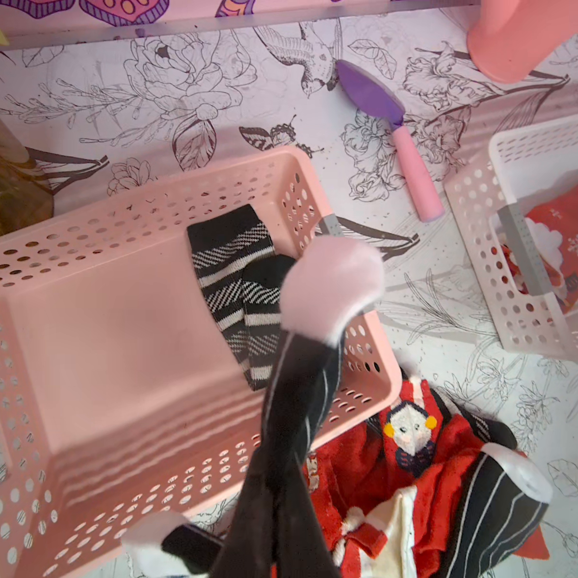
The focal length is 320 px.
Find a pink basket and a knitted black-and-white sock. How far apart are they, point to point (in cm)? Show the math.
Pink basket: pixel (68, 306), depth ≈ 29.5 cm
Knitted black-and-white sock: pixel (264, 273), depth ≈ 30.7 cm
Offset in the image plane ≈ 18.0 cm
Depth offset = 30.7 − 29.5 = 1.2 cm
Total distance = √(offset in the image plane² + depth offset²) = √(18.0² + 1.2²) = 18.0 cm
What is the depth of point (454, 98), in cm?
41.1
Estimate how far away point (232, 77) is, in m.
0.367
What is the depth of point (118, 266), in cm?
30.7
